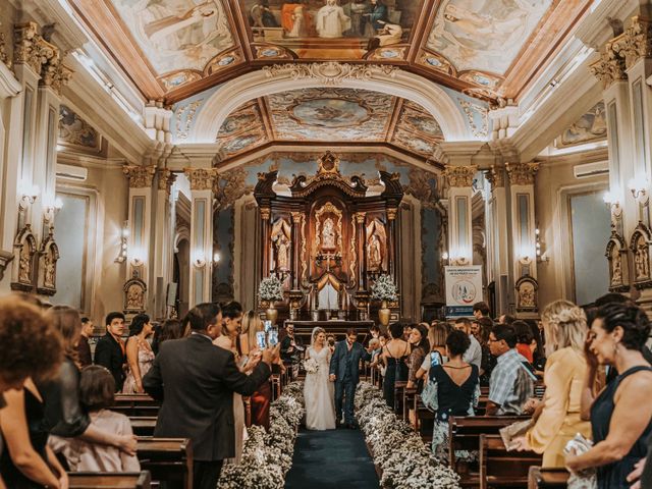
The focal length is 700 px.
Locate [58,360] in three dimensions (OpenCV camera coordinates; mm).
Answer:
(-874, 378, 2293)

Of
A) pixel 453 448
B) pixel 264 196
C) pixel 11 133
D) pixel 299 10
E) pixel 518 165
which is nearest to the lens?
pixel 453 448

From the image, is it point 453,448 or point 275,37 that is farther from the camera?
point 275,37

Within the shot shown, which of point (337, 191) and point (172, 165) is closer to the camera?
point (172, 165)

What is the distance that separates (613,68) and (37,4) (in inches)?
292

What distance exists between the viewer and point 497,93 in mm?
15219

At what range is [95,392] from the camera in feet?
11.4

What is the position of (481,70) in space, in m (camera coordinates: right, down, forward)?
(3.22, -3.60, 14.54)

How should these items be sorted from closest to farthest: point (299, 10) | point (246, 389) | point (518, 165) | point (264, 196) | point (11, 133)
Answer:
point (246, 389)
point (11, 133)
point (299, 10)
point (518, 165)
point (264, 196)

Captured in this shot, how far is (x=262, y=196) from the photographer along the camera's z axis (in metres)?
21.5

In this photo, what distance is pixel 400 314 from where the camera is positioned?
22.4 m

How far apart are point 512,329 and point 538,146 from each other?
32.1 ft

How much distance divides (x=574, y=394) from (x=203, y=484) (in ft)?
7.30

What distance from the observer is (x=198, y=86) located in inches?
616

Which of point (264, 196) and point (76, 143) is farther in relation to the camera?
point (264, 196)

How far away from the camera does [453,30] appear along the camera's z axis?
43.2 feet

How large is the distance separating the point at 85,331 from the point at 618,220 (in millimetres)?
6785

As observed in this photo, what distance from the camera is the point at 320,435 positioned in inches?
389

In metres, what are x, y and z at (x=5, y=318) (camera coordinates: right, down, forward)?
(-0.98, 0.23, 2.15)

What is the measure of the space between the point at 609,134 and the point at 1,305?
8.72m

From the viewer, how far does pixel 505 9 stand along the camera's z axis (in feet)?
39.4

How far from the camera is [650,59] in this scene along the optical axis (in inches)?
330

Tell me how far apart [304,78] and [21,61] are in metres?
7.87
